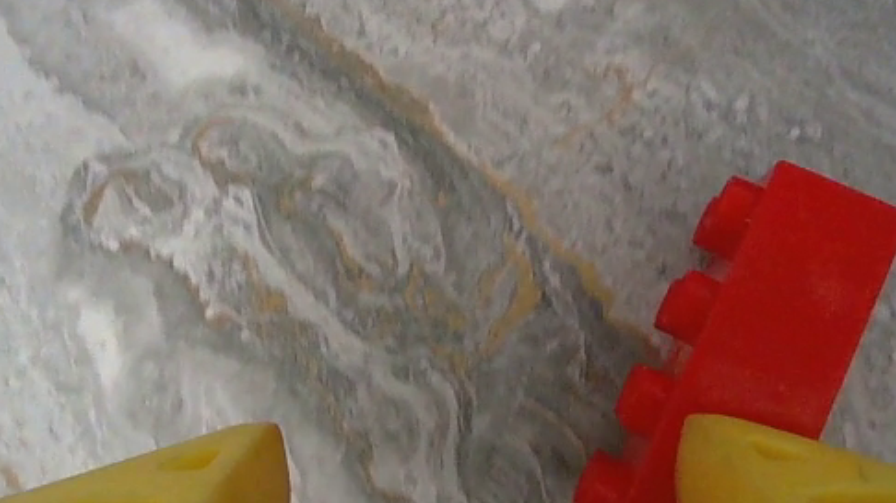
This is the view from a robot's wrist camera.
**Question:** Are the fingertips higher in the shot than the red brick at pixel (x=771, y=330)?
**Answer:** No.

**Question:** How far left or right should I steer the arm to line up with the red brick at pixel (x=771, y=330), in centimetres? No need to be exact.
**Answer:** Maybe 4 centimetres right.

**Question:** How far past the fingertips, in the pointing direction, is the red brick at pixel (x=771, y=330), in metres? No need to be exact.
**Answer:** 0.01 metres ahead.

